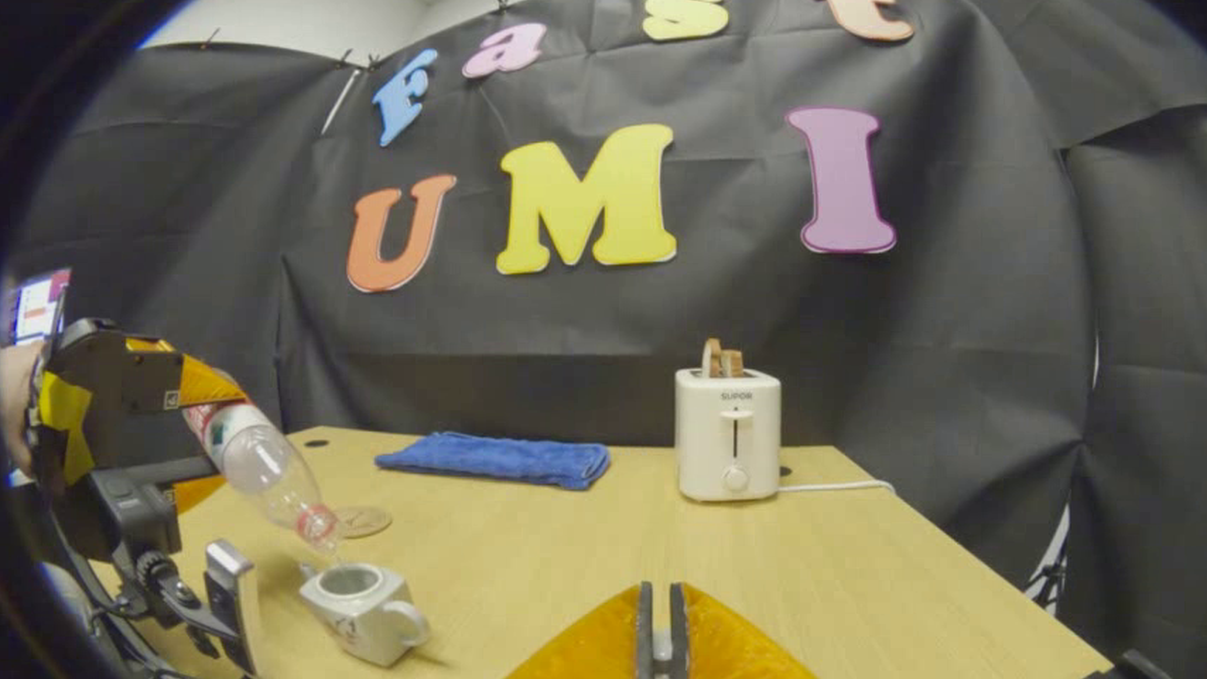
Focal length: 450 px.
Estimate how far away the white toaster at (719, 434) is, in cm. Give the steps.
Real size: about 12.3 cm
Endpoints: (676, 434), (779, 436)
Size in the image = sqrt((779 - 676)^2 + (436 - 434)^2) = 103 px
Depth = focal length * real size / size in the image = 450 * 12.3 / 103 = 53.7 cm
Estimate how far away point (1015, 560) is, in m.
0.58
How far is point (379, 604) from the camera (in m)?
0.18
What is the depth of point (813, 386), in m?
0.72
